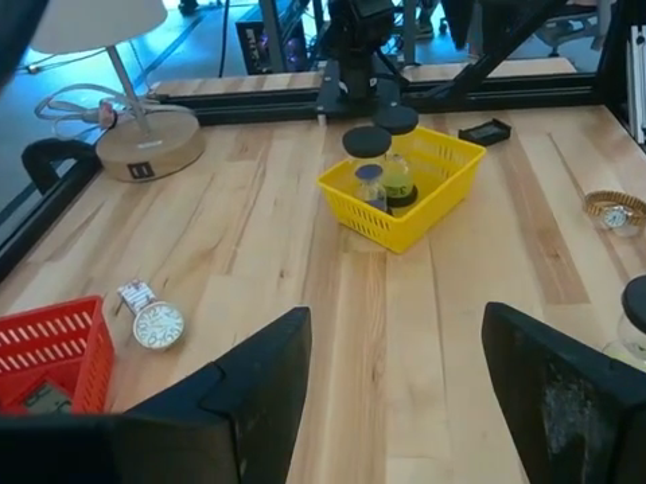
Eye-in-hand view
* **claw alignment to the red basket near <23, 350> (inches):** 11.3 left / 5.7 down
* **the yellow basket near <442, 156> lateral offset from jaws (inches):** 3.1 right
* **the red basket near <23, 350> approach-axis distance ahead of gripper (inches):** 8.0
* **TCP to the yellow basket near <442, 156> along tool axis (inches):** 15.9
